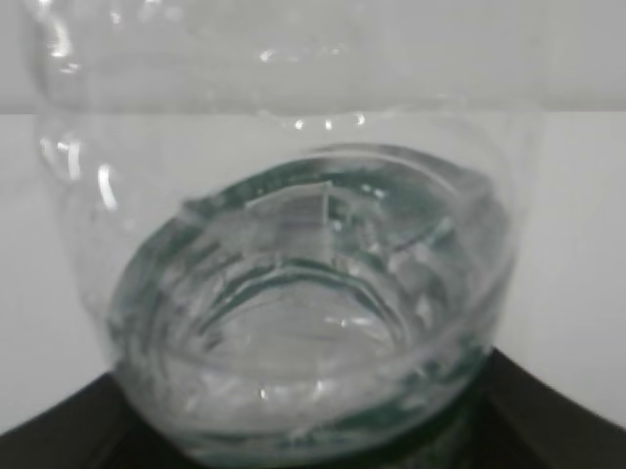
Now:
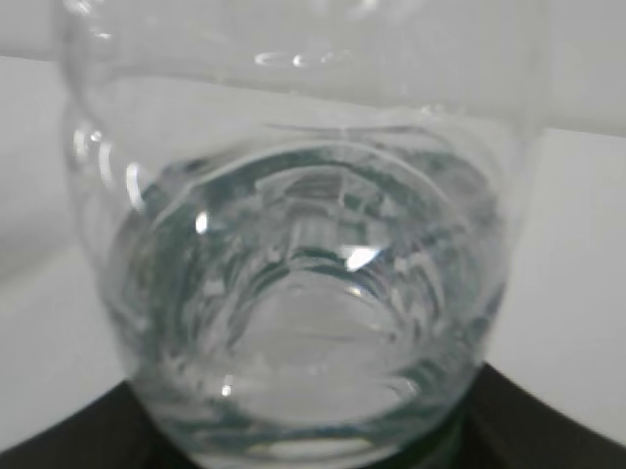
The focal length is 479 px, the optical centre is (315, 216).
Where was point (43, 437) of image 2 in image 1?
on the gripper
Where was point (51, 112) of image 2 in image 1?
out of view
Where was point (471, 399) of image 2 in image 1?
on the gripper
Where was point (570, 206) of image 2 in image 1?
out of view
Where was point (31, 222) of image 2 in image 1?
out of view
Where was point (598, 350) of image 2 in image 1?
out of view
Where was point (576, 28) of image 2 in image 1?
out of view
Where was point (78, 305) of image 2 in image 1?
out of view
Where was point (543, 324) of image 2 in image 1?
out of view
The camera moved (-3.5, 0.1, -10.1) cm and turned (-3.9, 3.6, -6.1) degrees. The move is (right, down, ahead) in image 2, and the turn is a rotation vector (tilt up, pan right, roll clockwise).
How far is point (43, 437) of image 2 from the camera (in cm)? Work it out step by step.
In image 1: it moves with the camera, so can't triangulate
Depth by eye ≈ 6.6 cm
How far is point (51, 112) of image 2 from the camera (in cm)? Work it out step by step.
In image 1: out of view, so can't triangulate
Depth by eye ≈ 47.1 cm
